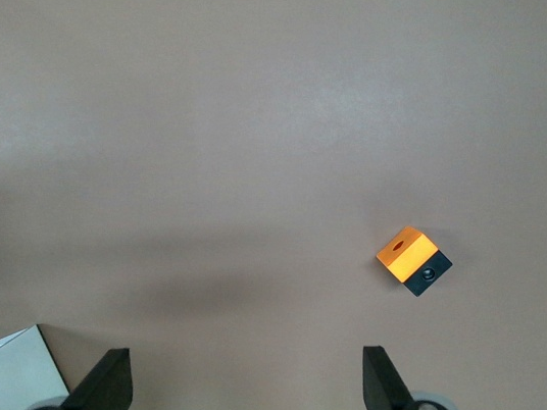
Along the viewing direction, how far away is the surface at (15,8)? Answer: 609 mm
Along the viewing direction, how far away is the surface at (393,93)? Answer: 609 mm
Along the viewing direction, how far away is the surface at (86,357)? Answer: 675 mm
